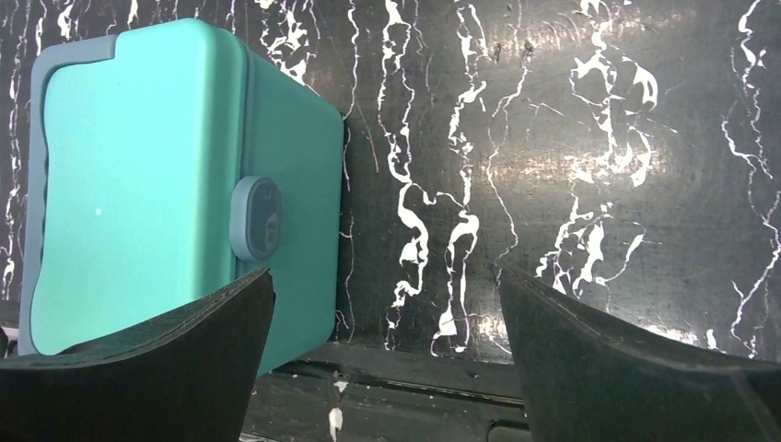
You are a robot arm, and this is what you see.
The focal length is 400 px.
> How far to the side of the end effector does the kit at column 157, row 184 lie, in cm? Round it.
That's 12 cm left.
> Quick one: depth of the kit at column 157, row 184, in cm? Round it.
Around 21 cm.
